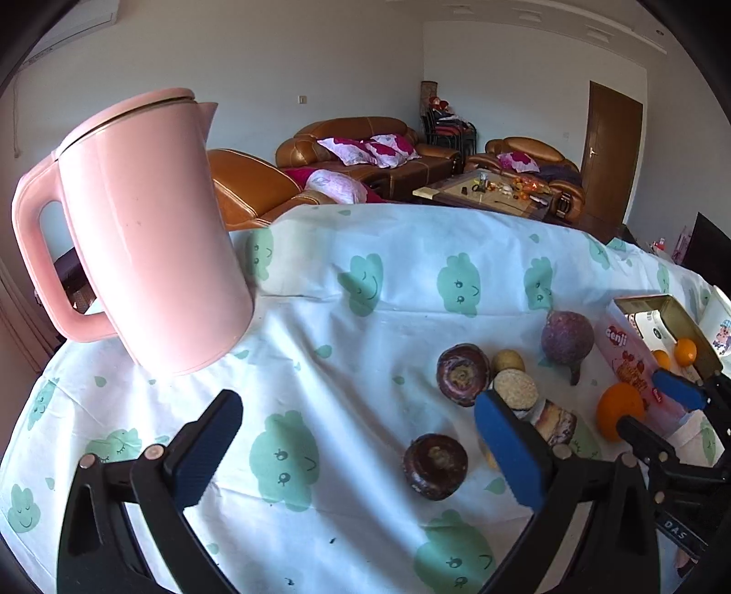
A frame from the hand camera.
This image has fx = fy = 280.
### camera distance: point 567,326 less than point 578,450?
A) No
B) Yes
A

### Which is nearer to the camera, would you say: the white cloth seen at 346,329 or the tall pink kettle seen at 146,233?
A) the white cloth
B) the tall pink kettle
B

### dist the tall pink kettle seen at 146,233 to the white cloth seen at 346,329?
A) 6.7 in
B) 14.6 in
C) 3.1 in
D) 31.9 in
A

### Point 521,109 or point 141,244, farther from camera?
A) point 521,109
B) point 141,244
A

### Given 200 in, is point 482,163 nearer the camera than that?
A) Yes
B) No
A

### Work out how far point 535,109 is from the camera's viewpoint.
A) 99.3 in
B) 170.7 in
A

### How far apart, point to point, are point 141,244 and point 249,129?
A) 51.8 in
B) 94.4 in
C) 171.9 in
B

### In three-dimensional space, how far apart are point 578,450 and point 567,326?
A) 3.8 in
B) 6.1 in
A

